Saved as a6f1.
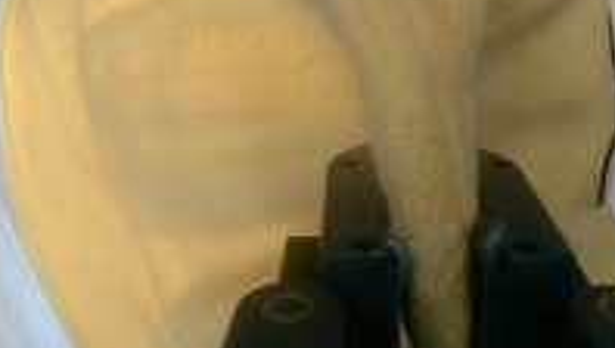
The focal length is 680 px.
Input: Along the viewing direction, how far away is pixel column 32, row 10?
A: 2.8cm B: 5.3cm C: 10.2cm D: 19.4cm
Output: D
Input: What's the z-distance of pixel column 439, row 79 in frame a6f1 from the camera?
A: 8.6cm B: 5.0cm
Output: A
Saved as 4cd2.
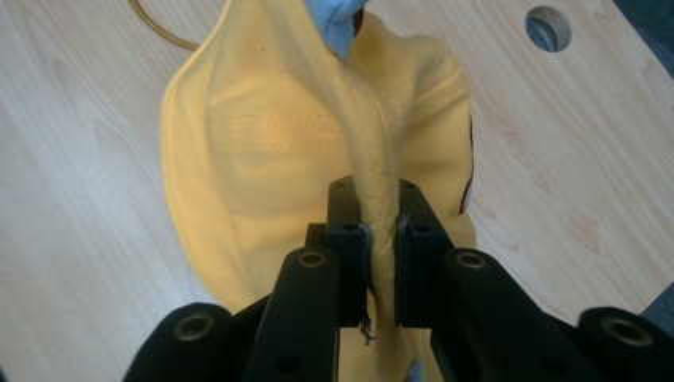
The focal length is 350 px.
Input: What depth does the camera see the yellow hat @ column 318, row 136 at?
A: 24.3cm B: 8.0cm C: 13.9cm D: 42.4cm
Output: C
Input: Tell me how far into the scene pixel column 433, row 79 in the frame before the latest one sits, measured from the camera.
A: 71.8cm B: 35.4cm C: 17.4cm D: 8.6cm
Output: D
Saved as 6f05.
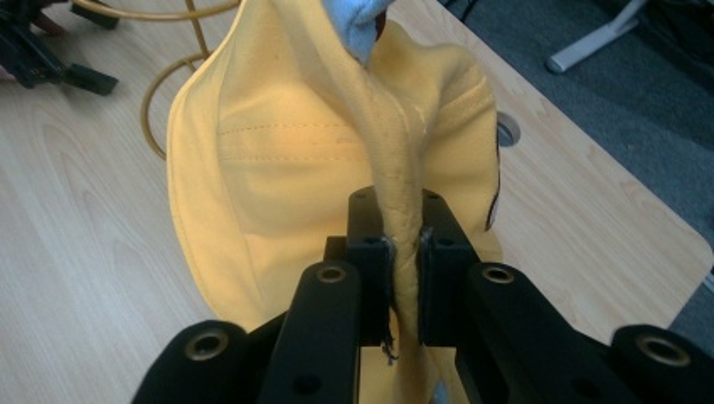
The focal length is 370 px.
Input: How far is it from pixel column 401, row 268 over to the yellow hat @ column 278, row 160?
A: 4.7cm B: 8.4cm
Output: B
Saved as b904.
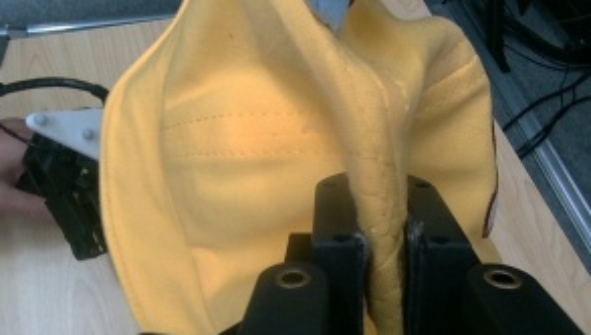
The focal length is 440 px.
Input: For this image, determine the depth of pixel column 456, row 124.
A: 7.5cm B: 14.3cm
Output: B
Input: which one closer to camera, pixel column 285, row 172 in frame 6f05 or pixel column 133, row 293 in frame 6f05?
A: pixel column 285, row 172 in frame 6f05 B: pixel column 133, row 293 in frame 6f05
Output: A
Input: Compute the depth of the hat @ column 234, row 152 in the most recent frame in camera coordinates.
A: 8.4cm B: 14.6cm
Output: B
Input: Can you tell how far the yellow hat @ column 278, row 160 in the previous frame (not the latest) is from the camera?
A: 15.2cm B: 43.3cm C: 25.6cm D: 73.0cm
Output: A
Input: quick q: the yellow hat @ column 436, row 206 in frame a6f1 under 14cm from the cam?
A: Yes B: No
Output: A
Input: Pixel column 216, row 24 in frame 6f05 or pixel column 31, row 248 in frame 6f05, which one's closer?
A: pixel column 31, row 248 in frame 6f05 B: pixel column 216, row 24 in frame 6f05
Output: A
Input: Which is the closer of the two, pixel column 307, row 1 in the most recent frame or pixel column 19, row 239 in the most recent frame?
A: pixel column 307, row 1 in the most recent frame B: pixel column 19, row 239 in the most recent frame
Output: A
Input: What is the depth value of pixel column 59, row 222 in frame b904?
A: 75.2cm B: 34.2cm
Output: B
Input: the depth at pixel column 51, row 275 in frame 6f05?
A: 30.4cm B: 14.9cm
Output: A
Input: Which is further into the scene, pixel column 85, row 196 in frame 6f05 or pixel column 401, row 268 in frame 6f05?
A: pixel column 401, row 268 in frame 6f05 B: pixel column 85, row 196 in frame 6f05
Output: B
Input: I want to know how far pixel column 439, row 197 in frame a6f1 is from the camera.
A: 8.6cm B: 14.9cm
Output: A
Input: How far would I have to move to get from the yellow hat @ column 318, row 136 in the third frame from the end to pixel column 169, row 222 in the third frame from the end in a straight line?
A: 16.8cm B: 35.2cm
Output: A
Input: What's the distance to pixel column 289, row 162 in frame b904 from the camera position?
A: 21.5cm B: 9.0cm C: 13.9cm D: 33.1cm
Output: C
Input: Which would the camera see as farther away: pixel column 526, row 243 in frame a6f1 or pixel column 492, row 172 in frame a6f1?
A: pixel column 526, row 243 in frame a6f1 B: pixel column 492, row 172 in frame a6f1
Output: B
